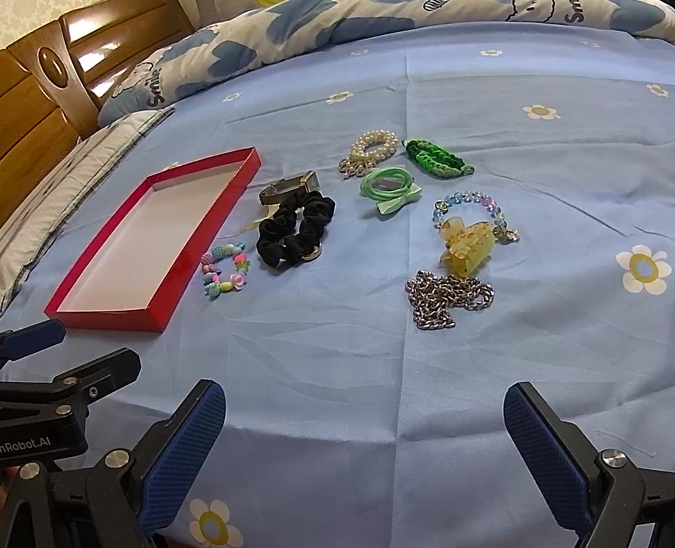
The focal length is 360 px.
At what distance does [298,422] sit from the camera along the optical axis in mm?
192

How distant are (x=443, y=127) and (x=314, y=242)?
239mm

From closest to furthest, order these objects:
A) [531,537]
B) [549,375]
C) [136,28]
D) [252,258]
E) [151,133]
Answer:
1. [531,537]
2. [549,375]
3. [252,258]
4. [151,133]
5. [136,28]

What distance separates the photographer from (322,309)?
253 mm

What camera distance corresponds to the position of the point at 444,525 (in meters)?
0.139

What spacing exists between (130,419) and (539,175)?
1.366 feet

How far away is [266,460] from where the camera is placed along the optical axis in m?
0.183

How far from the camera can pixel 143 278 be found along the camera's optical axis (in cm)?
35.3

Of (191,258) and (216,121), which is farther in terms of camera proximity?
(216,121)

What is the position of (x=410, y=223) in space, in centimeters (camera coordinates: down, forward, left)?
(-4.3, 29.7, -6.1)

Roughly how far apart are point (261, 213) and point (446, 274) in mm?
213

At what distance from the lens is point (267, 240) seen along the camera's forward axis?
1.019ft

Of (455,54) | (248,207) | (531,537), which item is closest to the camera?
(531,537)

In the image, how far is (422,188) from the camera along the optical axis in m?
0.330

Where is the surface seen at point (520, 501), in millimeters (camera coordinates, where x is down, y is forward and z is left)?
(111, 131, -87)

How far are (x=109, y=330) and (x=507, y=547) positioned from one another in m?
0.367

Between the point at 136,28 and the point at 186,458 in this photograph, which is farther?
the point at 136,28

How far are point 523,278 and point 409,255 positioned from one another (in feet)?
0.289

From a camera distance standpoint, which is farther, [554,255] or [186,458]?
[554,255]

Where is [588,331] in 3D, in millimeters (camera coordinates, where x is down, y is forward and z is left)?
(34, 177, -152)

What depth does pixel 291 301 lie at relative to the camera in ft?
0.876

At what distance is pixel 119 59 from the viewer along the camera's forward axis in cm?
108.5

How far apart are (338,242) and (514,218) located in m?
0.151
